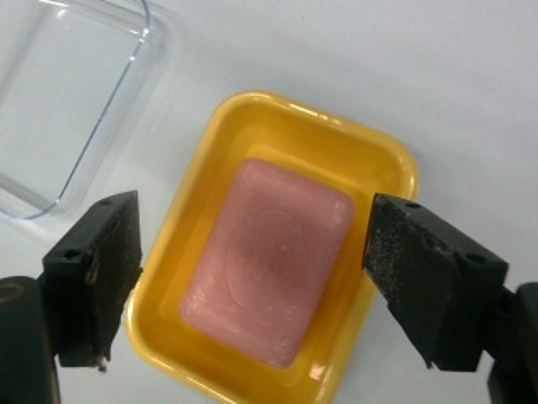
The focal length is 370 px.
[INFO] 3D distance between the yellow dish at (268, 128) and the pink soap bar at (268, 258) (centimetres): 6.4
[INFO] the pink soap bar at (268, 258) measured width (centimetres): 5.0
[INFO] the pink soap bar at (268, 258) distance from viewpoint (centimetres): 14.7
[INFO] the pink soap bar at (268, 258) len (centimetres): 7.4
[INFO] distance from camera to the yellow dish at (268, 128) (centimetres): 17.4
